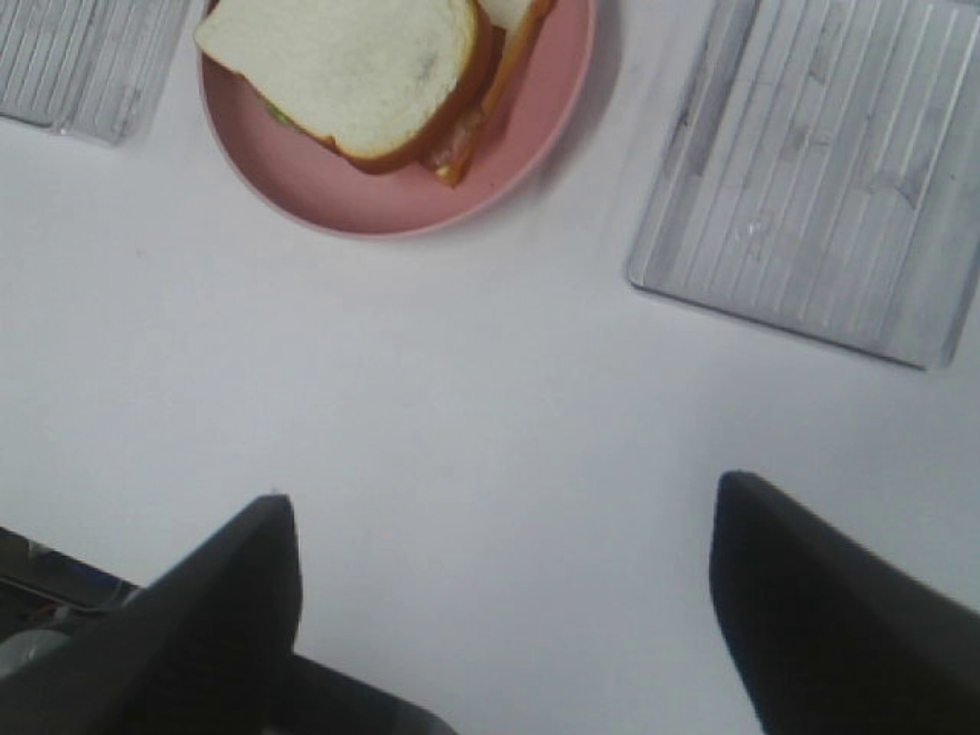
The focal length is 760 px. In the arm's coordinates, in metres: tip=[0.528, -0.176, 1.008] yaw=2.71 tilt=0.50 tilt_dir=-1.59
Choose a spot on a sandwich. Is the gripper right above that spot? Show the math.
Sandwich: pixel (359, 63)
Going straight down, the gripper lands at: (592, 450)
Offset right in the picture ≈ -0.102 m
Offset up in the picture ≈ 0.178 m
Picture right, in the arm's axes = (cos(yaw), sin(yaw)) = (cos(2.71), sin(2.71)) = (-0.908, 0.418)
Picture up, in the arm's axes = (-sin(yaw), cos(yaw)) = (-0.418, -0.908)
Move = offset right × picture right + offset up × picture up = -0.102 × (-0.908, 0.418) + 0.178 × (-0.418, -0.908) = (0.018, -0.204) m
Goal = tip + move = (0.528, -0.176) + (0.018, -0.204) = (0.546, -0.380) m
Distance to move = √(0.018² + (-0.204)²) = 0.205 m
Lined up (within 0.02 m)? 0.205 ≥ 0.02, so no
